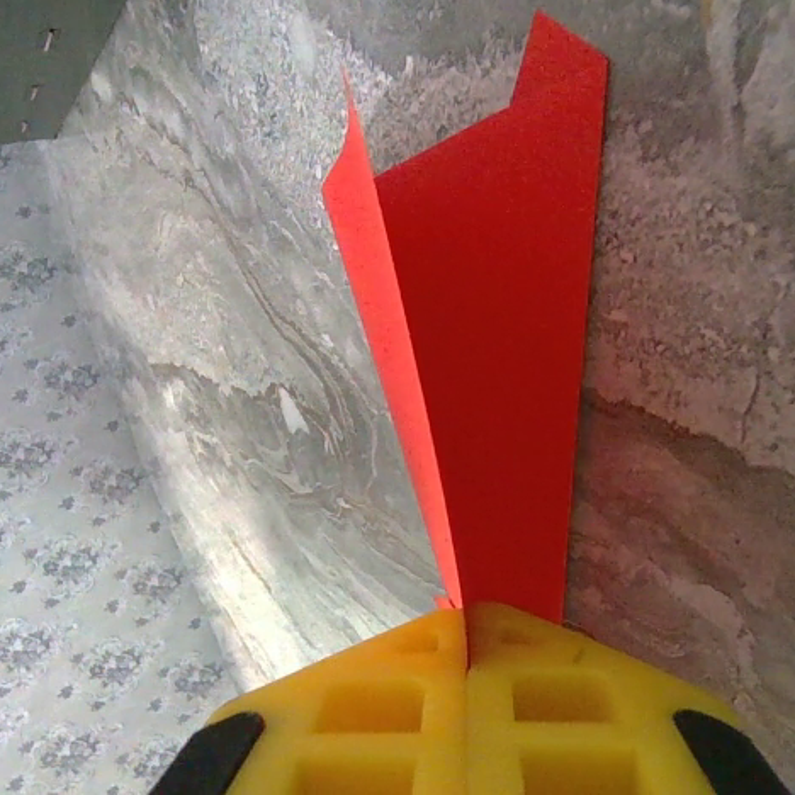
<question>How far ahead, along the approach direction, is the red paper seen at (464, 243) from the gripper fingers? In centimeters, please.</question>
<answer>2.6 cm</answer>
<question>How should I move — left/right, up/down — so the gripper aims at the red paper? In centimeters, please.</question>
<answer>0.0 cm to the left, then 5.0 cm up</answer>
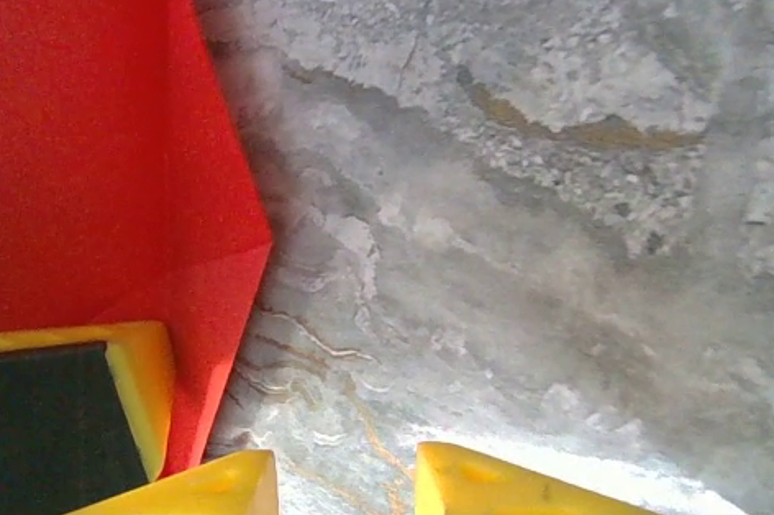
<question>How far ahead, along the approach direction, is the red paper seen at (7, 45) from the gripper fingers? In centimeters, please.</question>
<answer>8.5 cm</answer>
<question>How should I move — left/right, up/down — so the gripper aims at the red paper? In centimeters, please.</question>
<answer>7.9 cm to the left, then 4.9 cm up</answer>
